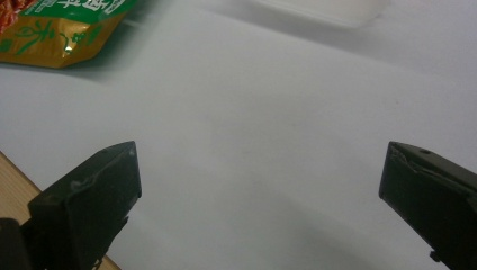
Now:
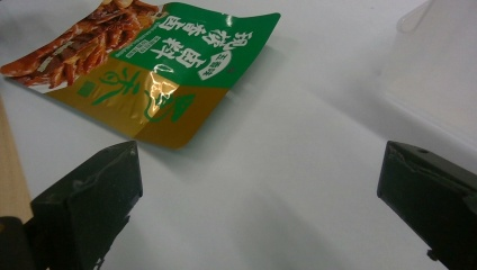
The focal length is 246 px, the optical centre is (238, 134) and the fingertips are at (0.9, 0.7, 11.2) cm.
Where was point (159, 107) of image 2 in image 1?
[76, 43]
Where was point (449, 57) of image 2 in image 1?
out of view
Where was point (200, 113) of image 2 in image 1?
[107, 32]
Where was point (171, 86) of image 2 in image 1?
[83, 25]
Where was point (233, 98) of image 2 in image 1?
[135, 25]
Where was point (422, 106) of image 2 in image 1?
out of view
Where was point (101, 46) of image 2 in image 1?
[9, 10]
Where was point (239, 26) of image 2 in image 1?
out of view
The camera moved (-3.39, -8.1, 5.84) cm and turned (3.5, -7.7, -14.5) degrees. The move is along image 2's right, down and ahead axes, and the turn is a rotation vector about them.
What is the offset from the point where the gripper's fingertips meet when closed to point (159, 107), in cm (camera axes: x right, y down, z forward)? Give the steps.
In image 1: (76, 43)
Lens distortion: small
Corrected for the turn = (76, 43) rotated by (-3.5, 7.7, 14.5) degrees = (145, 35)
Shift in y = 35 - 107 = -72 px
Pixels from centre = 35 - 134 = -99 px
Depth = (focal length × move down - pixels from centre × move ahead) / shift = (246 × (-8.1) - (-99) × 5.84) / (-72) = (-1992.6 - (-578.16)) / (-72) = -1414.44 / (-72) = 19.6 cm
Right of the camera = (x - centre x) × depth / focal length = (159 - 238) × 19.6 / 246 = -6.3 cm
Down from the camera = (y - centre y) × depth / focal length = (107 - 134) × 19.6 / 246 = -2.2 cm
From the fingertips = (right, down, depth) - fingertips = (-6.3, -2.2, 19.6) - (0.9, 0.7, 11.2) = (-7.2, -2.9, 8.4) cm
Between the fingers? no
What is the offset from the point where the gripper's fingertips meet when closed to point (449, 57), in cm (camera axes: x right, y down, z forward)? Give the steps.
In image 1: out of view, so can't triangulate
Depth ≈ 14.8 cm
Right of the camera ≈ 12.9 cm
Down from the camera ≈ -4.7 cm
From the fingertips = (right, down, depth) - fingertips = (12.9, -4.7, 14.8) - (0.9, 0.7, 11.2) = (12.0, -5.4, 3.6) cm
Between the fingers? no
